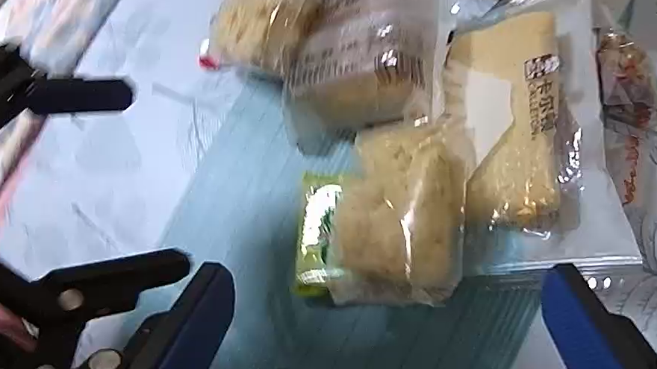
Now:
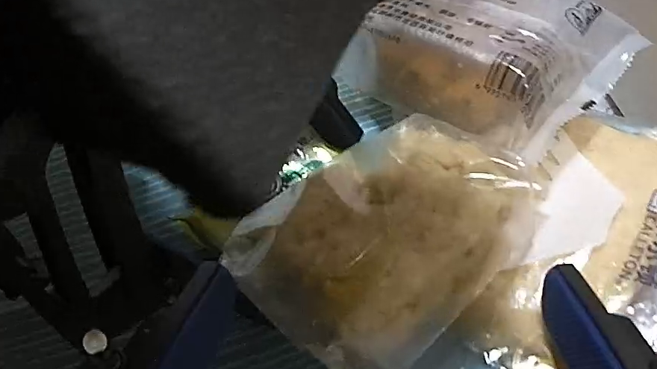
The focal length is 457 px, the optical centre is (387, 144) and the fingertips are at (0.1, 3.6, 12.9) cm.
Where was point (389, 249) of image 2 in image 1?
[401, 225]
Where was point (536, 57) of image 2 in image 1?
[396, 41]
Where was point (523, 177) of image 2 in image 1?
[437, 129]
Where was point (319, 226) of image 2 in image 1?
[362, 240]
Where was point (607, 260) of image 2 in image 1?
[521, 129]
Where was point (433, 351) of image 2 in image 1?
[470, 250]
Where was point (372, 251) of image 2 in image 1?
[394, 232]
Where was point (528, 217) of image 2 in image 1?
[461, 138]
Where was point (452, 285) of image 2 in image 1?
[450, 211]
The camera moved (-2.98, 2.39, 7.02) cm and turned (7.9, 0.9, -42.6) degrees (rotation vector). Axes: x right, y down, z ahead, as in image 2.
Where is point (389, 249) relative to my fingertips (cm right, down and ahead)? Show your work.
Same point in image 1: (401, 225)
Lens distortion: small
Without the rotation = (401, 225) rotated by (-7.9, -0.9, 42.6) degrees = (311, 271)
Parallax in x = 311 - 389 = -78 px
Pixels from centre = 311 - 387 = -76 px
Depth = (focal length * move right - pixels from centre * move ahead) / parallax = (457 * (-2.98) - (-76) * 7.02) / (-78) = (-1361.86 - (-533.52)) / (-78) = -828.34 / (-78) = 10.6 cm
Right of the camera = (x - centre x) * depth / focal length = (389 - 387) * 10.6 / 457 = 0.0 cm
Down from the camera = (y - centre y) * depth / focal length = (249 - 144) * 10.6 / 457 = 2.4 cm
Offset = (right, down, depth) - fingertips = (0.0, 2.4, 10.6) - (0.1, 3.6, 12.9) = (-0.1, -1.2, -2.3) cm
Would closing now pinch that exact spot? maybe
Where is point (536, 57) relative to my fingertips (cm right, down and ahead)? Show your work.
Same point in image 1: (396, 41)
Lens distortion: small
Without the rotation = (396, 41) rotated by (-7.9, -0.9, 42.6) degrees = (433, 130)
Parallax in x = 433 - 536 = -103 px
Pixels from centre = 433 - 387 = 46 px
Depth = (focal length * move right - pixels from centre * move ahead) / parallax = (457 * (-2.98) - 46 * 7.02) / (-103) = (-1361.86 - 322.92) / (-103) = -1684.78 / (-103) = 16.4 cm
Right of the camera: about 5.6 cm
Down from the camera: about -3.3 cm
Offset = (right, down, depth) - fingertips = (5.6, -3.3, 16.4) - (0.1, 3.6, 12.9) = (5.5, -6.9, 3.5) cm
Would closing now pinch that exact spot? no
